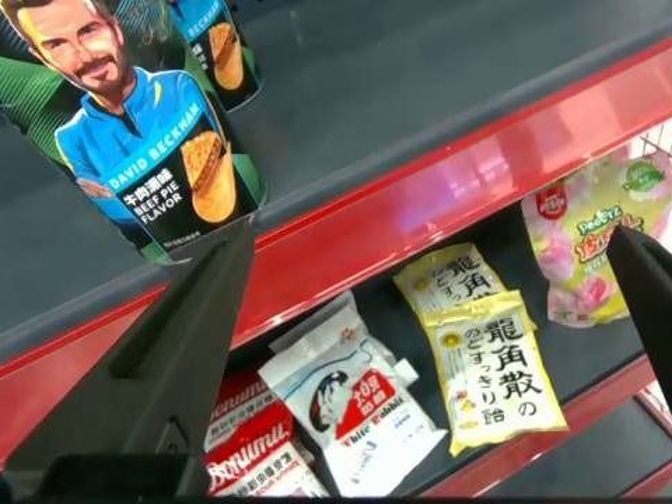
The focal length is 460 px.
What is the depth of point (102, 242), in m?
0.222
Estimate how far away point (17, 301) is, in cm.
20.7
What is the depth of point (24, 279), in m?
0.219
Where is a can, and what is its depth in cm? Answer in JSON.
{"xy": [84, 67], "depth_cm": 14.5}
